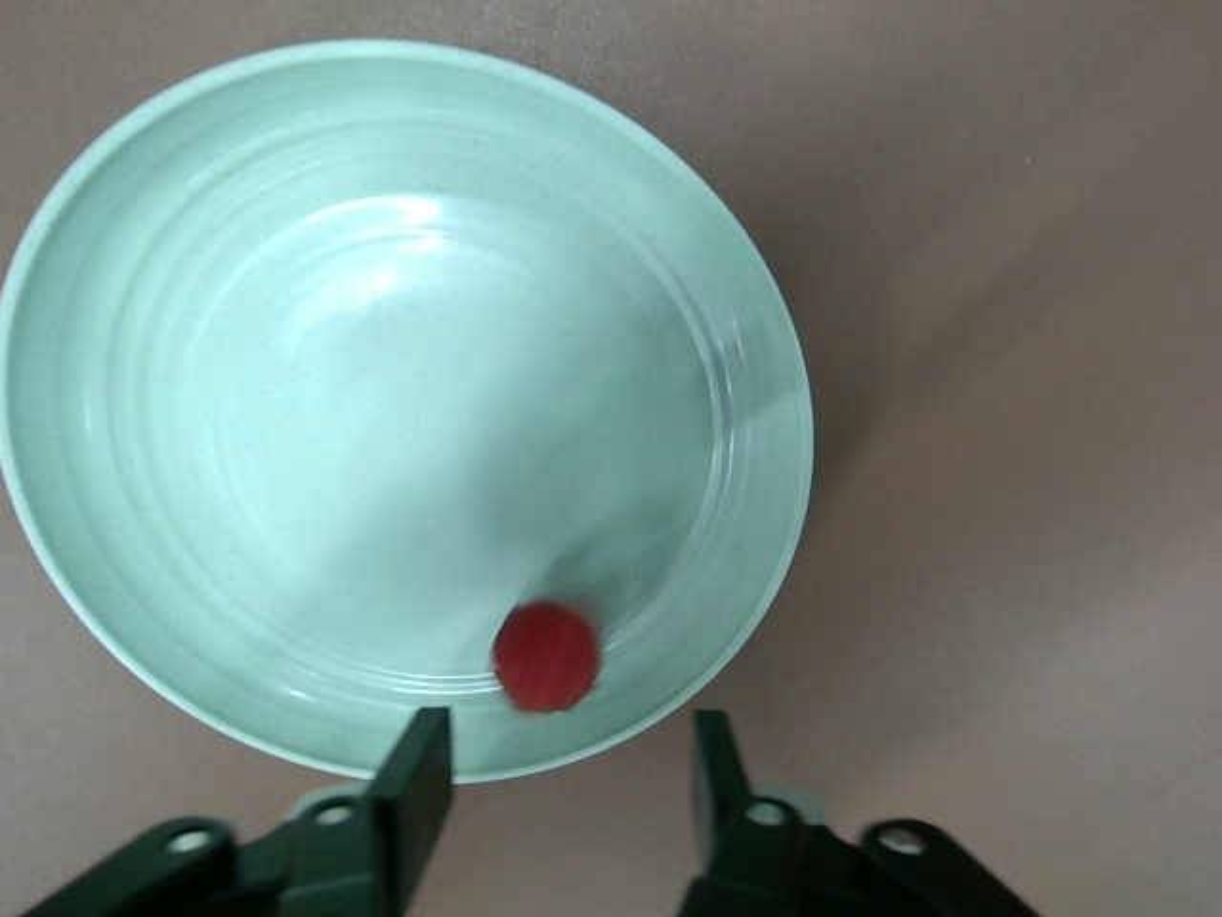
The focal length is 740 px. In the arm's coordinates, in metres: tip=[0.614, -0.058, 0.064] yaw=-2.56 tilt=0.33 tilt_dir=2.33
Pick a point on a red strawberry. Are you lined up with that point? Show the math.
Red strawberry: pixel (545, 650)
Where the gripper would land: (568, 599)
Error right in the picture ≈ -0.007 m
Error up in the picture ≈ -0.009 m
Picture right, in the arm's axes = (cos(yaw), sin(yaw)) = (cos(-2.56), sin(-2.56)) = (-0.836, -0.549)
Picture up, in the arm's axes = (-sin(yaw), cos(yaw)) = (0.549, -0.836)
Move = error right × picture right + error up × picture up = -0.007 × (-0.836, -0.549) + (-0.009) × (0.549, -0.836) = (0.001, 0.011) m
New position = tip + move = (0.614, -0.058) + (0.001, 0.011) = (0.615, -0.047) m
Length of the move = √(0.001² + 0.011²) = 0.011 m
Lined up (within 0.02 m)? 0.011 < 0.02, so yes
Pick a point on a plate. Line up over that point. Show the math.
Plate: pixel (392, 352)
Where the gripper would land: (568, 599)
Error right in the picture ≈ -0.043 m
Error up in the picture ≈ 0.073 m
Picture right, in the arm's axes = (cos(yaw), sin(yaw)) = (cos(-2.56), sin(-2.56)) = (-0.836, -0.549)
Picture up, in the arm's axes = (-sin(yaw), cos(yaw)) = (0.549, -0.836)
Move = error right × picture right + error up × picture up = -0.043 × (-0.836, -0.549) + 0.073 × (0.549, -0.836) = (0.076, -0.037) m
New position = tip + move = (0.614, -0.058) + (0.076, -0.037) = (0.690, -0.095) m
Length of the move = √(0.076² + (-0.037)²) = 0.085 m
Lined up already (within 0.02 m)? 0.085 ≥ 0.02, so no
